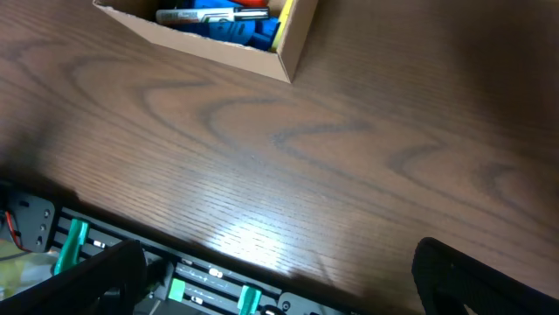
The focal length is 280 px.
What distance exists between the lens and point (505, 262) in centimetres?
30.5

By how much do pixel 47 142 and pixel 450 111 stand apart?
0.515 meters

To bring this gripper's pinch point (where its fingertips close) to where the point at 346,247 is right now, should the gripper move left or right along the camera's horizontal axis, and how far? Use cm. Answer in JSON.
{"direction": "right", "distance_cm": 8.1}

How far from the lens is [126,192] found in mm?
370

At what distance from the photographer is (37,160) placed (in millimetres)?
389

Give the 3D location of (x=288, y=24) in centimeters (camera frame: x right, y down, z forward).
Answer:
(1.0, -11.1, 24.0)

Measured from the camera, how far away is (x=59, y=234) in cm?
36.4

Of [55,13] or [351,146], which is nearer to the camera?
[351,146]

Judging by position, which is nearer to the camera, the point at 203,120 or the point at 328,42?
the point at 328,42

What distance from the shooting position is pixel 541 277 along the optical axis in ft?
0.986

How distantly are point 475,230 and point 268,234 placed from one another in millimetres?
232

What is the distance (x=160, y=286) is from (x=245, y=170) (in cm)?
17.1

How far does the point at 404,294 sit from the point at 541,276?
14.2 cm

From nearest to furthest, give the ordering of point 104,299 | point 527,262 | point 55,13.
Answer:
point 104,299 < point 527,262 < point 55,13

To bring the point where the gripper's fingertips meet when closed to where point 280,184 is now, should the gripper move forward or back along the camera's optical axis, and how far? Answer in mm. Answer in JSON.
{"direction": "forward", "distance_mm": 246}

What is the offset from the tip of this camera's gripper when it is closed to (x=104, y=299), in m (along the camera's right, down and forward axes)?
(-0.050, 0.007, -0.013)

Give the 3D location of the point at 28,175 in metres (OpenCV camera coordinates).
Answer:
(-0.346, 0.027, 0.391)

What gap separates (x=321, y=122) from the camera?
13.12 inches

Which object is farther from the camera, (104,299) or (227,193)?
(227,193)

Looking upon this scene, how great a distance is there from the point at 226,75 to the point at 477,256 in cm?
35.5

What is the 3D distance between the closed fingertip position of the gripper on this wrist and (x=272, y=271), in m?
0.268

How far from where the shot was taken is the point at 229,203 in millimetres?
349

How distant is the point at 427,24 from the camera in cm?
31.7

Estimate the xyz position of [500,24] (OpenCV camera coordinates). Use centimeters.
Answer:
(24.4, -14.4, 30.6)

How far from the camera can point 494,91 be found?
12.08 inches

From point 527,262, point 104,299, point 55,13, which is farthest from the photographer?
point 55,13

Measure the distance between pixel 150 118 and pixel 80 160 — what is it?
11.7 centimetres
